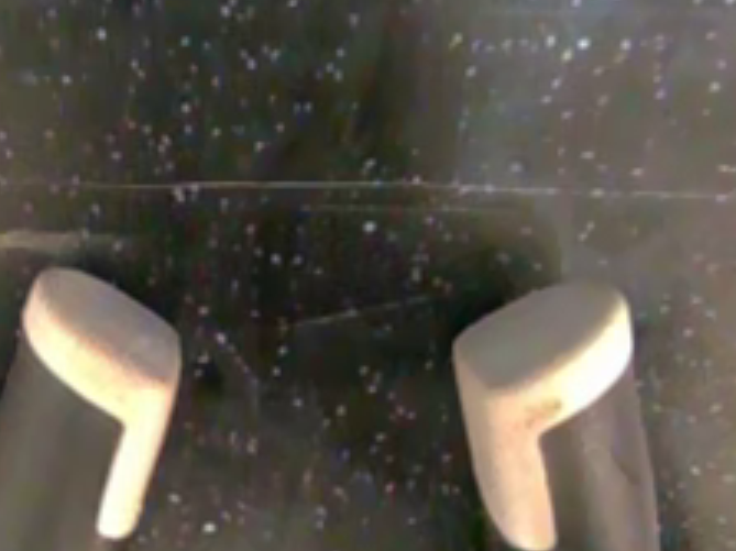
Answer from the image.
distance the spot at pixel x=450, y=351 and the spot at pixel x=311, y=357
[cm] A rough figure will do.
1 cm.
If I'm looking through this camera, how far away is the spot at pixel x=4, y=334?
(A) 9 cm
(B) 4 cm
A
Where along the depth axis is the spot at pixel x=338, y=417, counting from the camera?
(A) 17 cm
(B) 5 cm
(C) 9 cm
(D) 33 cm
C
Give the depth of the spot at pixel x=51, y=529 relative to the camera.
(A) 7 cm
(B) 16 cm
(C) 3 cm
A
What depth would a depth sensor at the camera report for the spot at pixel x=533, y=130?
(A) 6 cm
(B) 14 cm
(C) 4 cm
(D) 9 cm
D
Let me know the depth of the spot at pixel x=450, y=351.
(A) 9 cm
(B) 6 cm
A
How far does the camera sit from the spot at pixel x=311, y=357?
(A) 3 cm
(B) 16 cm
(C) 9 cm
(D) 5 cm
C
